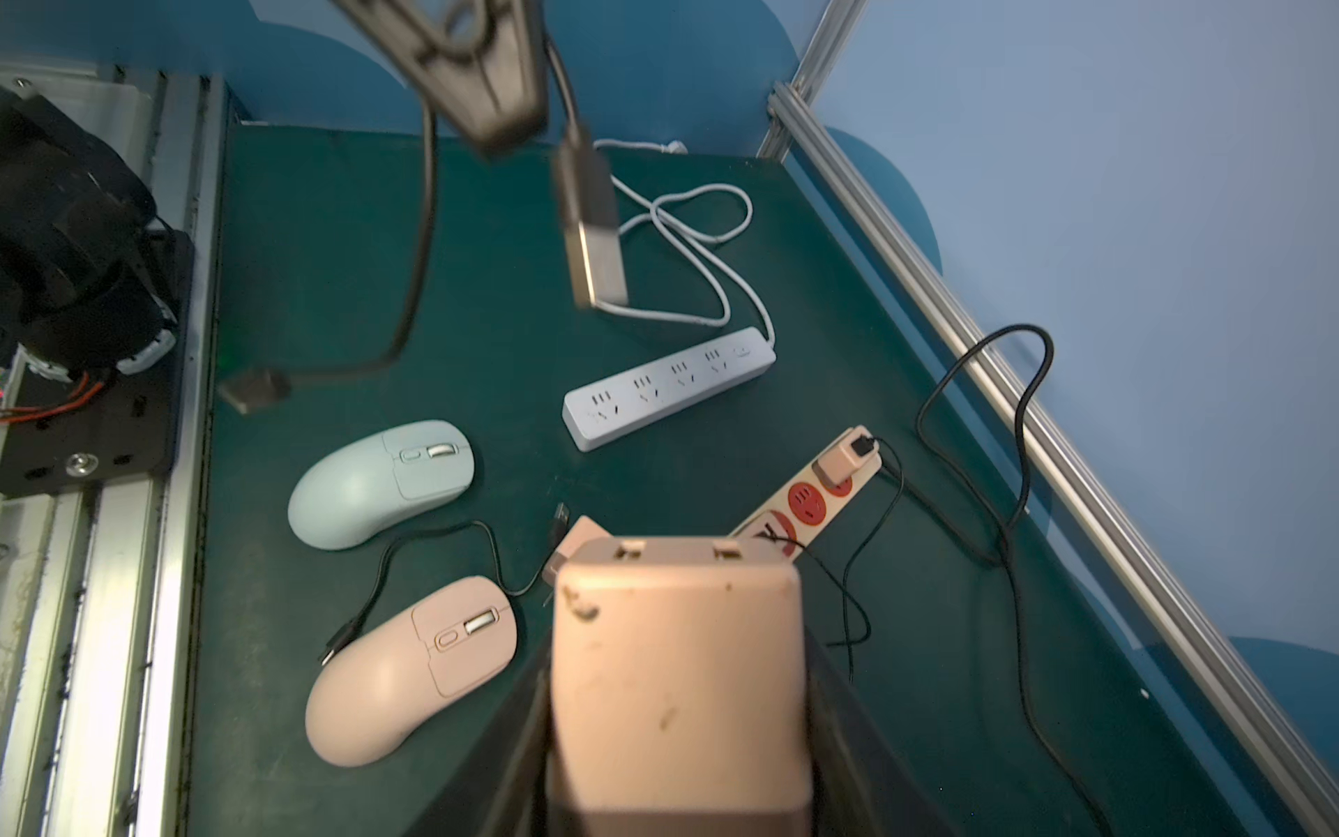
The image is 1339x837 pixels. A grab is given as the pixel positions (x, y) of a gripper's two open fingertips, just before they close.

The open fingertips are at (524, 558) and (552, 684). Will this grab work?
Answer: No

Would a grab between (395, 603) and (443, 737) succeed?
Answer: Yes

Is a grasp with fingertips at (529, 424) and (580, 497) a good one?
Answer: No

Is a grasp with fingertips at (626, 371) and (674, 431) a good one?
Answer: Yes

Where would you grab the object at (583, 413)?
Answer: [[661, 355], [691, 425]]

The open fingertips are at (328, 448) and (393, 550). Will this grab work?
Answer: Yes

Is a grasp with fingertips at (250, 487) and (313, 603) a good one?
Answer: No

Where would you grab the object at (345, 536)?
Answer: [[345, 441], [390, 553]]

